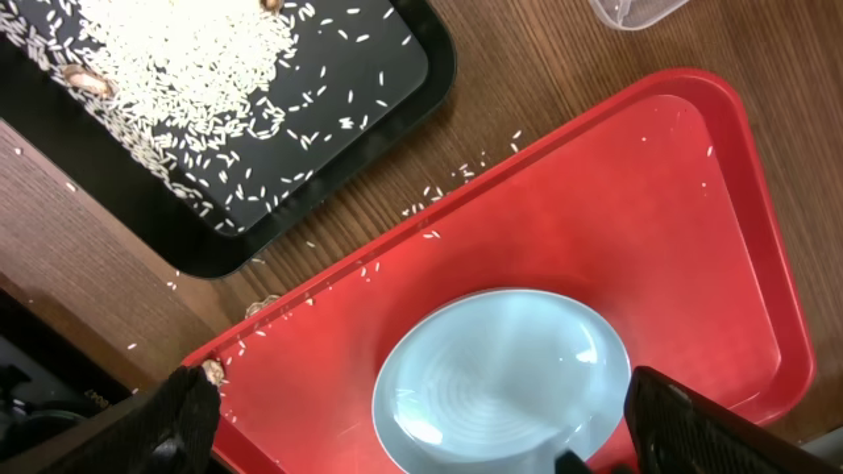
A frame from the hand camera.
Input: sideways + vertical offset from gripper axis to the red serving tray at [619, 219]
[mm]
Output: right 129 and down 39
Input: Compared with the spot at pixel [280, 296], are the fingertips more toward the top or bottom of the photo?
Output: bottom
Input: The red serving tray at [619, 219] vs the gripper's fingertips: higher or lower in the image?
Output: higher
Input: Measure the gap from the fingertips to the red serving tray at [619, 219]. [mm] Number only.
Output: 228
